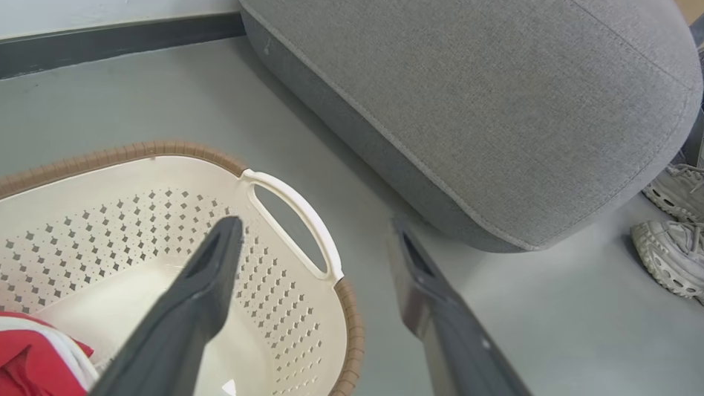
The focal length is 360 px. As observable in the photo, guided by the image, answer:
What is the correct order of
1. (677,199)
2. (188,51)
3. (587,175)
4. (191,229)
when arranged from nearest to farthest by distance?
1. (191,229)
2. (587,175)
3. (188,51)
4. (677,199)

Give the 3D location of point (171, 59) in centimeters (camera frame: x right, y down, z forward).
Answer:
(-26.9, -20.8, 51.5)

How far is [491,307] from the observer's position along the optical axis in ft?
1.670

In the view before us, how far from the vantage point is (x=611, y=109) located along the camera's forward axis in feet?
1.084

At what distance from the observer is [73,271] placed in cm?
26.4

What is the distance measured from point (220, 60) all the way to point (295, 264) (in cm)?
42.8

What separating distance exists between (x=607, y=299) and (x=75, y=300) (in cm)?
75.7

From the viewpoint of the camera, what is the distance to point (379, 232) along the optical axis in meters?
0.500

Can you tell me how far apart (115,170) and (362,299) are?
29.7cm

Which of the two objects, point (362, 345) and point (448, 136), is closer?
point (362, 345)

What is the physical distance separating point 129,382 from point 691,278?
94.4cm

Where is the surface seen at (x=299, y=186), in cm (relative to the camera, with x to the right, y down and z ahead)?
(-7.1, -1.5, 48.3)

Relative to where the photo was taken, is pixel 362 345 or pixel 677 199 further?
pixel 677 199

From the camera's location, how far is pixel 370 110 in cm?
44.2

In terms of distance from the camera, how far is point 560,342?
1.720 feet

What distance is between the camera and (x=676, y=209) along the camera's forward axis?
0.928 metres

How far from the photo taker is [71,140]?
1.206ft

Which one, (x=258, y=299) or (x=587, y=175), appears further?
(x=587, y=175)

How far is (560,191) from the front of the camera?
0.370 m

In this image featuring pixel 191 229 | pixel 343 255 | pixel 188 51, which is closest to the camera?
pixel 191 229

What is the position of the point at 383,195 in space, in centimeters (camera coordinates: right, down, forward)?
(4.6, -0.4, 54.4)

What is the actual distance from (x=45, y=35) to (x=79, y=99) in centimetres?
8.2
